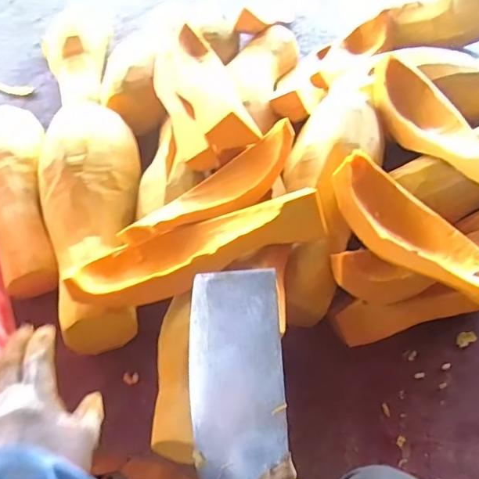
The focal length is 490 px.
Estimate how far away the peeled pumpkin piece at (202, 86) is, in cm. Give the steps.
Opposite edges: (170, 33), (236, 153)
True size ≈ 20.6 cm
Size in pixels = √((236 − 170)² + (153 − 33)²) = 137 px
Depth = focal length × true size ÷ size in pixels = 490 × 20.6 ÷ 137 = 73.7 cm
